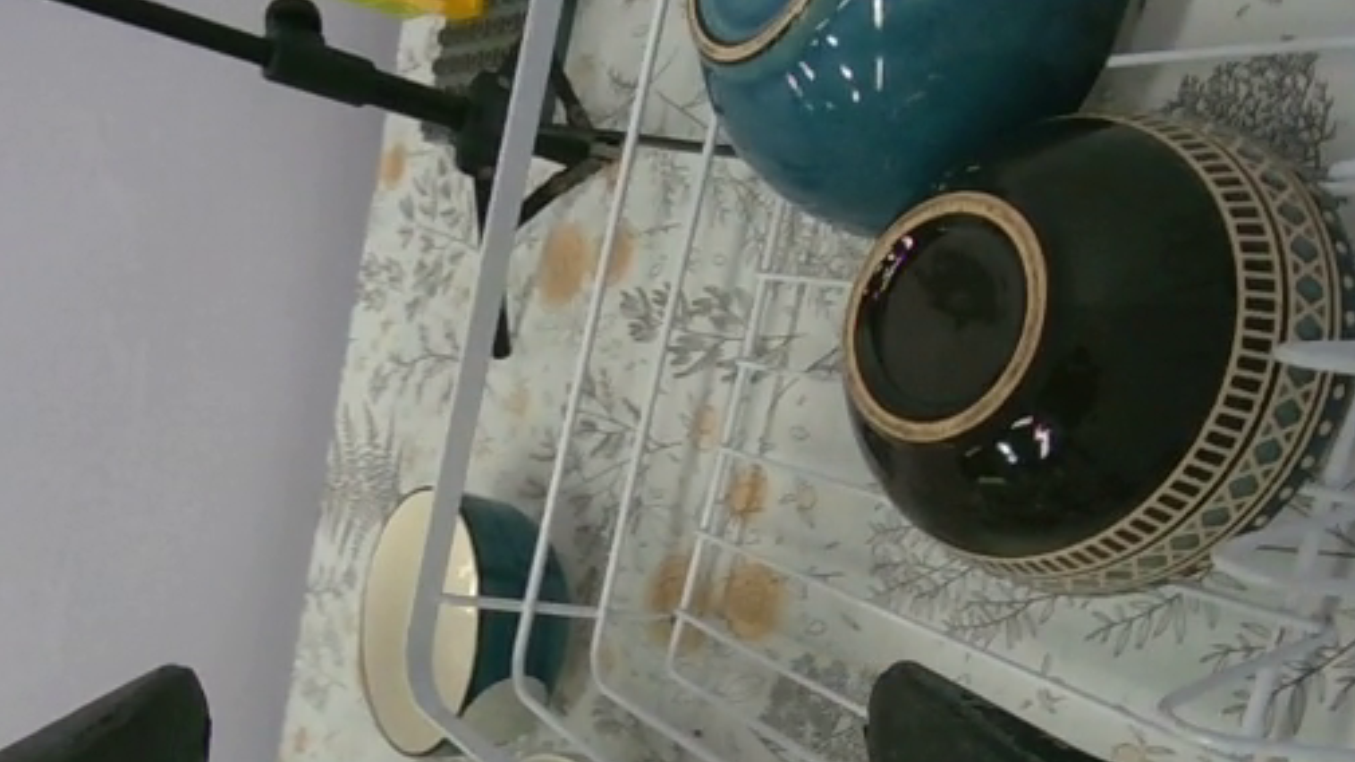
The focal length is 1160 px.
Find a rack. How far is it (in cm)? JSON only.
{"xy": [717, 696], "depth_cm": 42.5}
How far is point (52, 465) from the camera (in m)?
0.727
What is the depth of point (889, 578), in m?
0.363
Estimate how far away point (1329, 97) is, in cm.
26.4
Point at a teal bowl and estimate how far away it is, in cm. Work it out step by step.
Position in the image: (905, 17)
Opposite edges: (704, 63), (1104, 63)
Apparent span = 1104 - 704 = 400 px
True span: about 9.8 cm
Distance = focal length * true span / apparent span = 1160 * 9.8 / 400 = 28.4 cm
